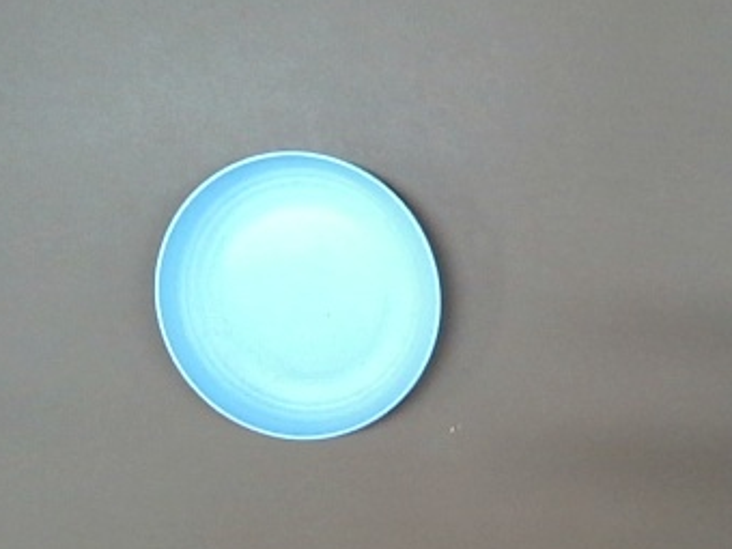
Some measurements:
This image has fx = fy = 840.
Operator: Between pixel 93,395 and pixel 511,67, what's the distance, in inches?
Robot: The real-world distance between pixel 93,395 and pixel 511,67 is approximately 15.2 in.
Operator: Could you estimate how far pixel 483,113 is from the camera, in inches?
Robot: From where the picture was taken, pixel 483,113 is about 22.9 in away.
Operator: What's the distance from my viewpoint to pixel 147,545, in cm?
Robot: In this image, the depth of pixel 147,545 is roughly 65.3 cm.
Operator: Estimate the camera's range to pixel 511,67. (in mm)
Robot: Pixel 511,67 is at a depth of 577 mm.
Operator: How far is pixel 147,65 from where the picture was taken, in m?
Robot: The distance between the lens and pixel 147,65 is 0.623 m.
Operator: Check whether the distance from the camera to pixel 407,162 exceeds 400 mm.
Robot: Yes
